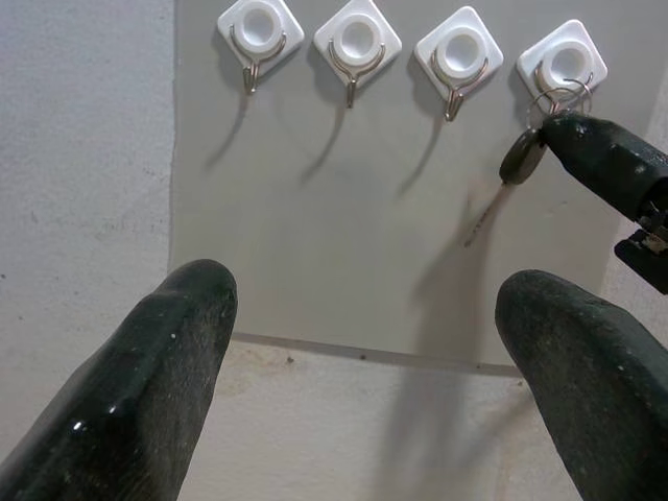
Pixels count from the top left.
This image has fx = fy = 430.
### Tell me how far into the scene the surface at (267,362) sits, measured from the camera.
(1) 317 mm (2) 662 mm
1

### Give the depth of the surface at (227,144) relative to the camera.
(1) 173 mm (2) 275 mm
2

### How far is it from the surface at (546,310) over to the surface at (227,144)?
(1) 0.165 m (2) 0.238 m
2

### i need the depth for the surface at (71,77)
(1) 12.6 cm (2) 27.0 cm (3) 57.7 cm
2

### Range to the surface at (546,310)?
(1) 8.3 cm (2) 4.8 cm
1

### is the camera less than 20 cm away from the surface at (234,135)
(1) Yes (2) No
2

